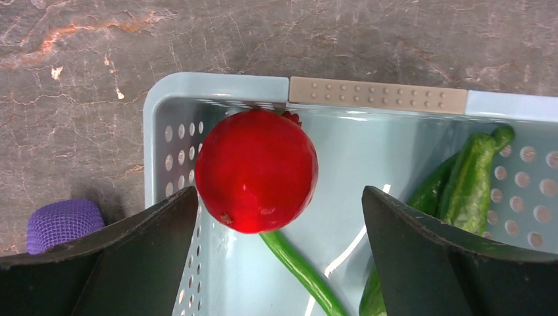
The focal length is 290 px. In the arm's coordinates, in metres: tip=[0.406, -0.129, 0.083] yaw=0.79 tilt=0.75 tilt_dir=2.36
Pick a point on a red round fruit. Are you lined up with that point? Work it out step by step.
Red round fruit: at (256, 164)
Spot straight below the gripper: (279, 194)
Gap right in the picture ≈ -0.012 m
Gap up in the picture ≈ 0.016 m
Picture right, in the arm's axes = (cos(yaw), sin(yaw)) = (cos(0.79), sin(0.79)) = (0.704, 0.710)
Picture up, in the arm's axes = (-sin(yaw), cos(yaw)) = (-0.710, 0.704)
Move = gap right × picture right + gap up × picture up = -0.012 × (0.704, 0.710) + 0.016 × (-0.710, 0.704) = (-0.020, 0.003) m
Goal = tip + move = (0.406, -0.129) + (-0.020, 0.003) = (0.386, -0.126) m
Distance to move = √((-0.020)² + 0.003²) = 0.02022 m
Lined up (within 0.02 m)? 0.02022 ≥ 0.02, so no
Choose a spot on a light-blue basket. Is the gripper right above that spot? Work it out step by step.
Light-blue basket: at (386, 130)
Spot straight below the gripper: (279, 194)
Gap right in the picture ≈ 0.079 m
Gap up in the picture ≈ 0.031 m
Picture right, in the arm's axes = (cos(yaw), sin(yaw)) = (cos(0.79), sin(0.79)) = (0.704, 0.710)
Picture up, in the arm's axes = (-sin(yaw), cos(yaw)) = (-0.710, 0.704)
Move = gap right × picture right + gap up × picture up = 0.079 × (0.704, 0.710) + 0.031 × (-0.710, 0.704) = (0.034, 0.078) m
Goal = tip + move = (0.406, -0.129) + (0.034, 0.078) = (0.440, -0.051) m
Distance to move = √(0.034² + 0.078²) = 0.085 m
Lined up (within 0.02 m)? 0.085 ≥ 0.02, so no
